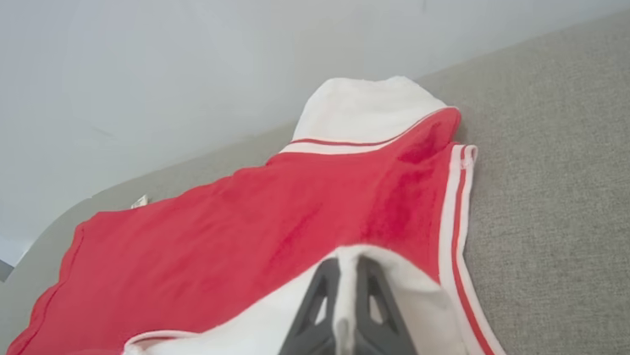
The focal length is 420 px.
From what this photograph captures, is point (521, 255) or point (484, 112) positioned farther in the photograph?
point (484, 112)

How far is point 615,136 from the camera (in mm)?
190

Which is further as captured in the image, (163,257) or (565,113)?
(163,257)

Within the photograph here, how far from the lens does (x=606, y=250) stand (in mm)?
155

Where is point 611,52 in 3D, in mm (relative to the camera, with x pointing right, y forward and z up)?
(173, 232, 74)

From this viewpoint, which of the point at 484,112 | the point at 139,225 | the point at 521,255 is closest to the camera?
the point at 521,255

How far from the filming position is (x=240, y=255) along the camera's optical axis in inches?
10.01

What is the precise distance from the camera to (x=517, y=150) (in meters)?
0.211

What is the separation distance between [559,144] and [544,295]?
8.6 centimetres

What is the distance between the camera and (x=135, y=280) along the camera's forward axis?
0.289m

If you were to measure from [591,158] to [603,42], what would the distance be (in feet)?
0.325

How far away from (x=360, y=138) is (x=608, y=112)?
5.65 inches

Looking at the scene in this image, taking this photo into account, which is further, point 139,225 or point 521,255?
point 139,225

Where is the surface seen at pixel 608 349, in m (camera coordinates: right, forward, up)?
(0.105, 0.132, -0.061)

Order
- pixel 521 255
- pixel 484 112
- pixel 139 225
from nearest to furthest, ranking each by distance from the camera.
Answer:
pixel 521 255, pixel 484 112, pixel 139 225

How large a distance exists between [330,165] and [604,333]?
17.8cm

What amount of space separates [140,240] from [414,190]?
21.7cm

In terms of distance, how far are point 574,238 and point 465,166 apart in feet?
0.225

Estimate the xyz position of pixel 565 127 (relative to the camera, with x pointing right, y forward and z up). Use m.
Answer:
(0.130, 0.208, 0.027)

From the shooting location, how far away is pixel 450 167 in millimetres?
222

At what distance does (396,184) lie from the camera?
221 mm

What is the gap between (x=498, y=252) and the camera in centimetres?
17.4

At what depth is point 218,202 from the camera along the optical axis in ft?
1.011
